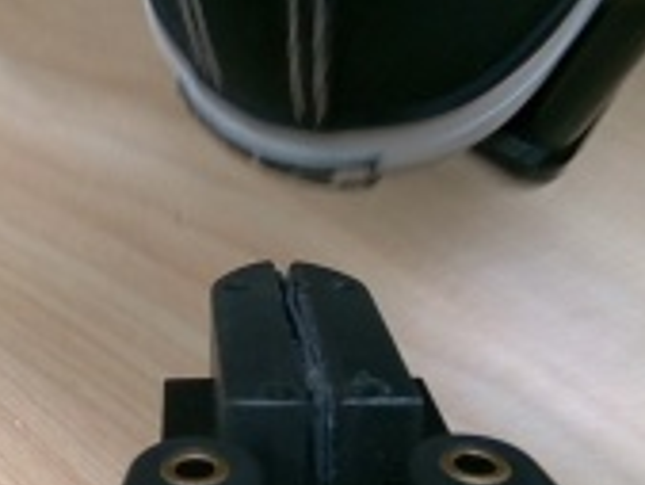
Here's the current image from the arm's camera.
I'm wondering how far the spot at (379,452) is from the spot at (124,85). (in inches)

7.6 inches

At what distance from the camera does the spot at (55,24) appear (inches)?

10.0 inches

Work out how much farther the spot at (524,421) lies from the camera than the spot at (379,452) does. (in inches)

5.7 inches

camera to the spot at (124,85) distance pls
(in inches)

9.8 inches

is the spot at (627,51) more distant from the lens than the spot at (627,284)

No

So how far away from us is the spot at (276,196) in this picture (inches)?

9.5 inches

